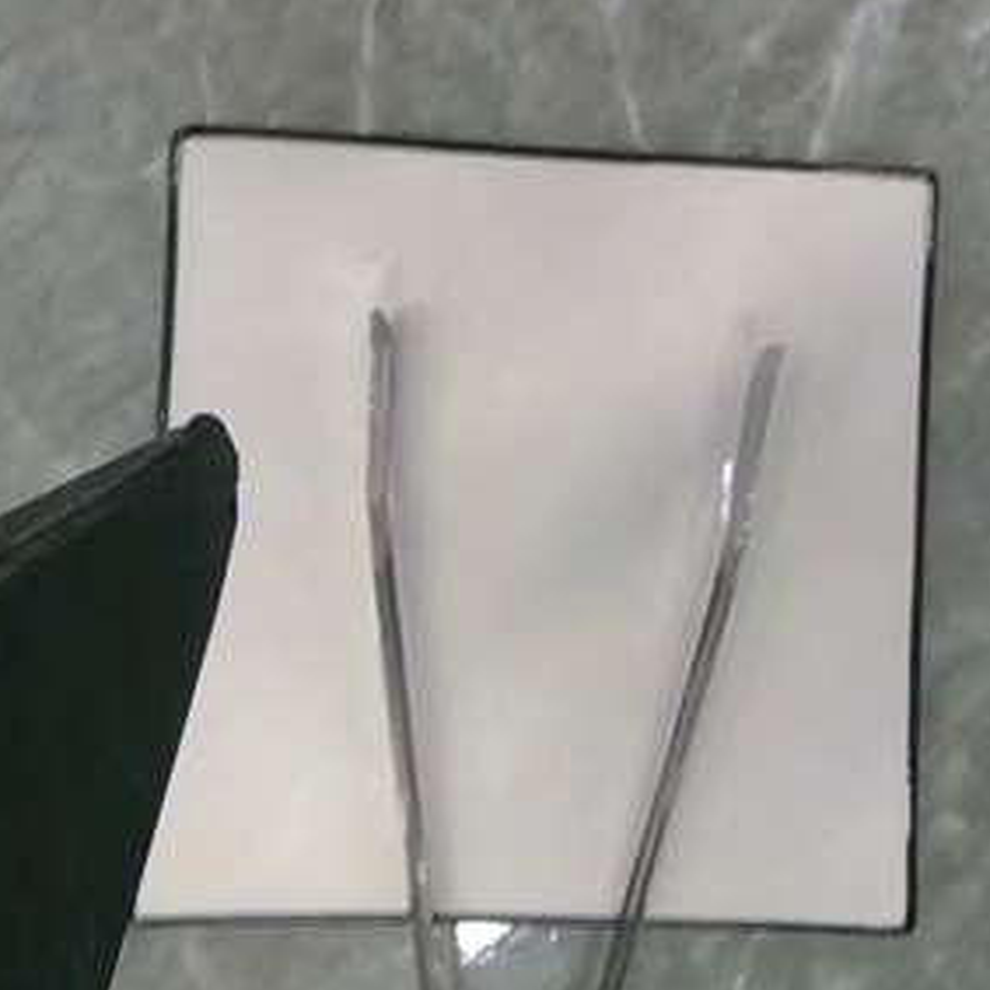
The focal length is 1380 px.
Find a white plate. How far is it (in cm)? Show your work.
Pixel: (585, 306)
Endpoints: (525, 919), (549, 157)
Span in the image = sqrt((549 - 525)**2 + (919 - 157)**2) = 762 px
Real span ~ 21.2 cm
Depth = focal length * real span / span in the image = 1380 * 21.2 / 762 = 38.4 cm
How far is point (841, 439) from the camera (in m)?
0.395
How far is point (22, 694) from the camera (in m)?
0.103
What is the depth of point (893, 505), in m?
0.394
